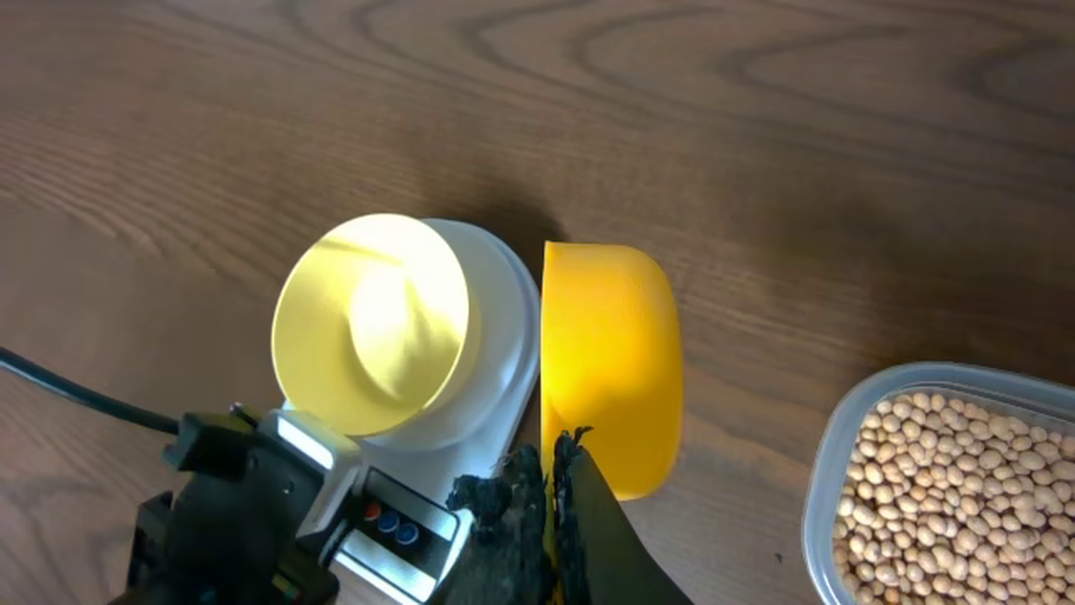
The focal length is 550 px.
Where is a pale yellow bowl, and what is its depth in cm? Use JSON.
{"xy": [375, 318], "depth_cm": 33.2}
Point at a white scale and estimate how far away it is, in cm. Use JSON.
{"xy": [454, 444], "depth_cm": 31.9}
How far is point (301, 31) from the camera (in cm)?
48.2
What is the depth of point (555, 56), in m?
0.396
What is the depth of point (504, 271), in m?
0.321
